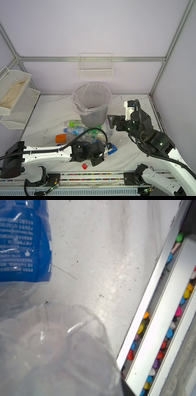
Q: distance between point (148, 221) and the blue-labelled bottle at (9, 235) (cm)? Best guess: 13.8 cm.
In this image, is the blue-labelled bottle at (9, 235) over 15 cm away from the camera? no
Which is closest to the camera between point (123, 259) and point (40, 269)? Point (40, 269) is in front.
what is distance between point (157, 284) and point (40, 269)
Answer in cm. Just about 12.6 cm.
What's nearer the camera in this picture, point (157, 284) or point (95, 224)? Point (95, 224) is closest.
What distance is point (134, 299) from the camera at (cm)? It's roughly 16.3 cm from the lens.
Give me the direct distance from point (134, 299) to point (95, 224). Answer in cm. About 8.3 cm.
